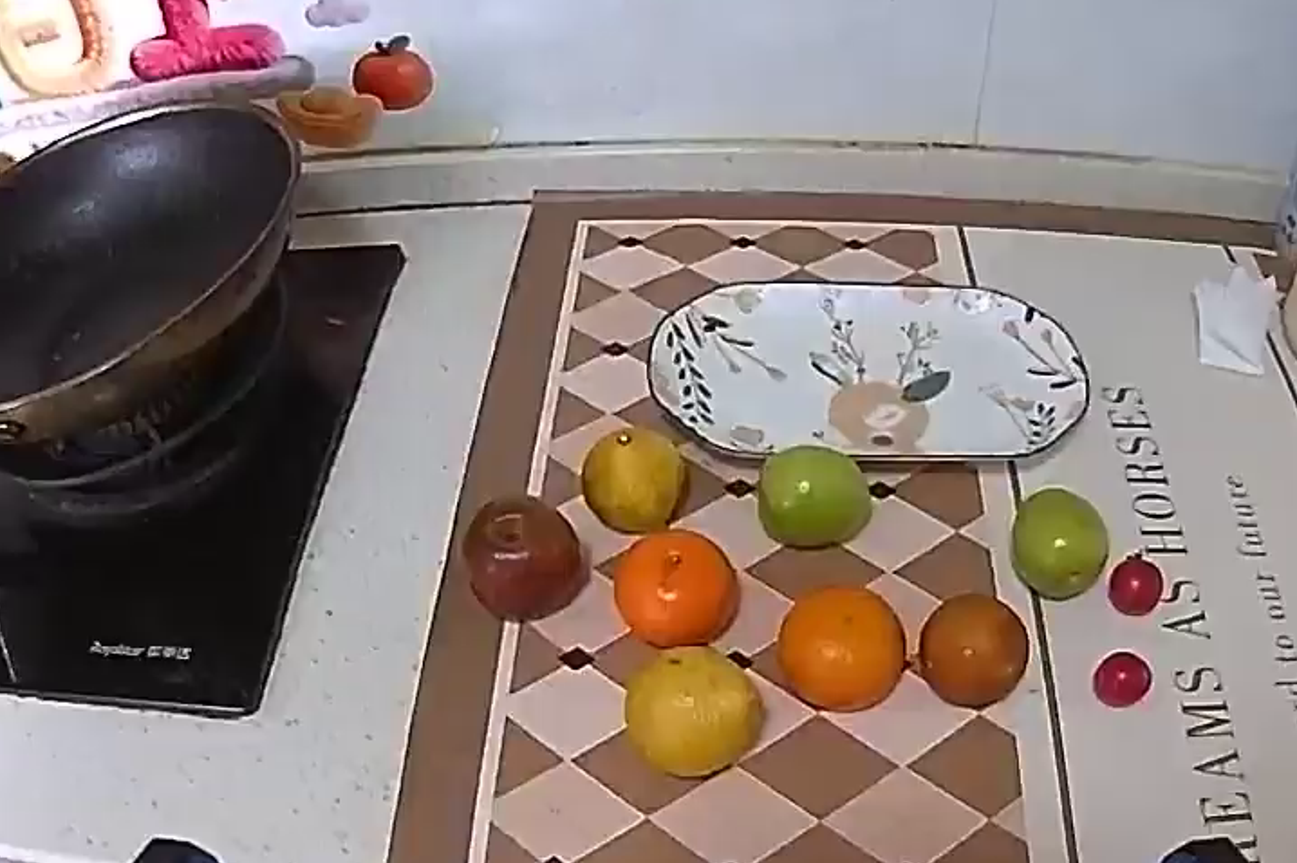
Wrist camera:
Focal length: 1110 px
Prompt: Pushing the whole black pan at (93, 277) rightward: does that bring it nearer the image centre?
Response: yes

Prompt: With a dark bar growing down from the image's top, would the orange at (674, 578) stay uncovered longer than the yellow fruit at (694, 710)?
Response: no

